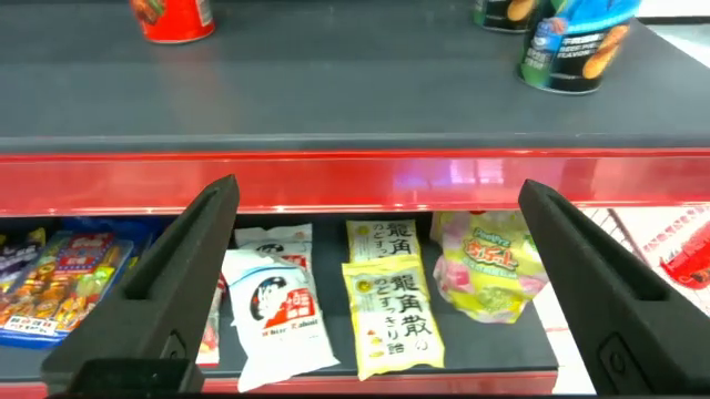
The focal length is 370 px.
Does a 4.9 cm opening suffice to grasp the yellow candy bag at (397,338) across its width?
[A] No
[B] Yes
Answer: A
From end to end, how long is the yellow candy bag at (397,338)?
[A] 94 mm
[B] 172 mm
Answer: B
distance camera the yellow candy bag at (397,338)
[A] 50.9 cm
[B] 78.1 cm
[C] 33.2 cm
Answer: A
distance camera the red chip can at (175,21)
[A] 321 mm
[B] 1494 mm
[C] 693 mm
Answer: A
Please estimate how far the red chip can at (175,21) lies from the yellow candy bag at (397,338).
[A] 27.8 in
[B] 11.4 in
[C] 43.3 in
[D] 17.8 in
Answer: D
